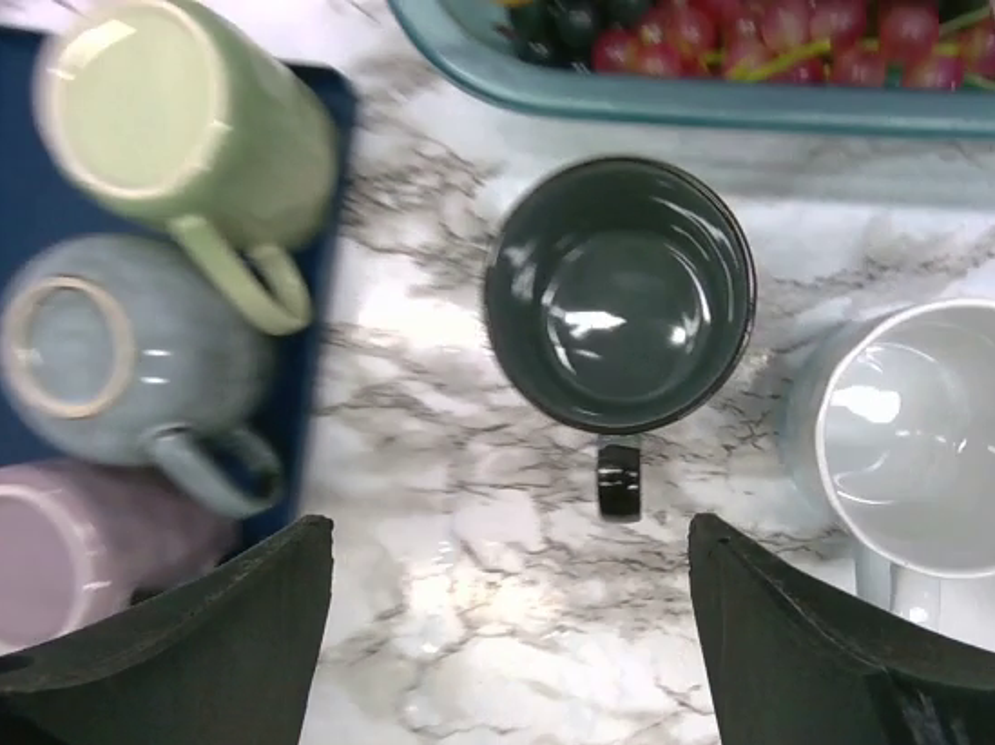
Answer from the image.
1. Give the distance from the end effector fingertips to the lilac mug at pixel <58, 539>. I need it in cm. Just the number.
22.0
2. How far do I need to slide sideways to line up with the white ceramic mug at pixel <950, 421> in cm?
right: 18.3
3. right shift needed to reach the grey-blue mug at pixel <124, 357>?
No
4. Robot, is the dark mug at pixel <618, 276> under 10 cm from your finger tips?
No
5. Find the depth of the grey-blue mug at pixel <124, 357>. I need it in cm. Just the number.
26.1
